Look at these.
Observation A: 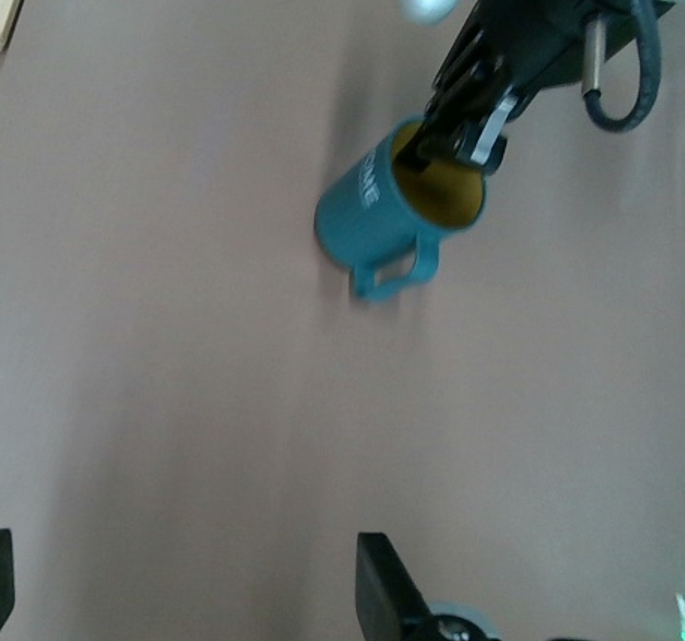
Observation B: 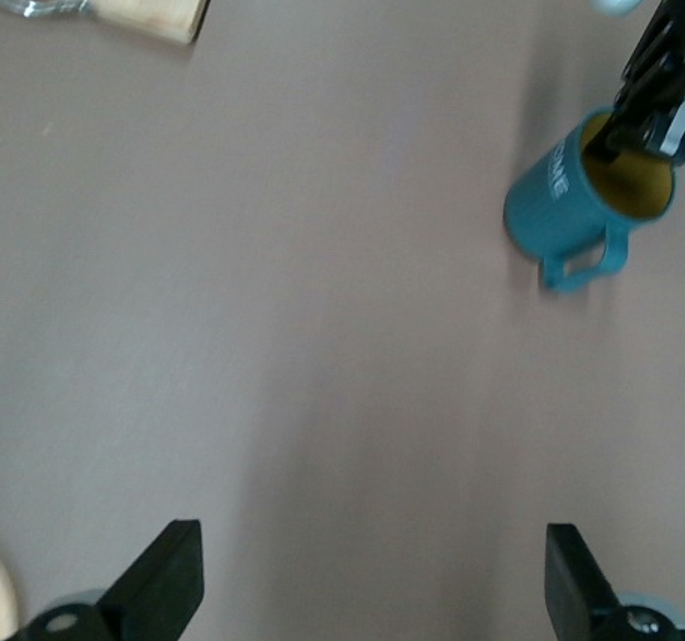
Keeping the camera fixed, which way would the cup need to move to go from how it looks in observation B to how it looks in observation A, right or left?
Left.

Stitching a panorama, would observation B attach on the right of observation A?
No.

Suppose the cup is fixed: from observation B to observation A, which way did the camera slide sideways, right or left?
Right.

